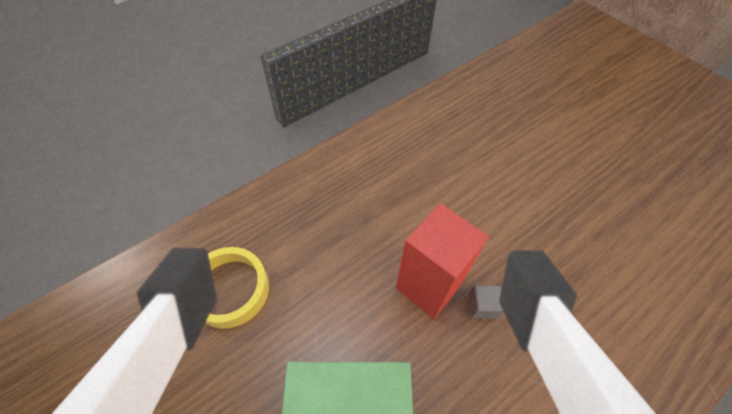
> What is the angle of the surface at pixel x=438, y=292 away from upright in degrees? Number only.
0
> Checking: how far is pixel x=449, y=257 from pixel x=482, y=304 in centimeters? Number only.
11
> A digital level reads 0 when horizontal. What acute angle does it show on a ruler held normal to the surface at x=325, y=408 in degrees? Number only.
90
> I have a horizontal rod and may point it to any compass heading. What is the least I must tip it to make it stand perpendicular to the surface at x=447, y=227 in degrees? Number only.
90
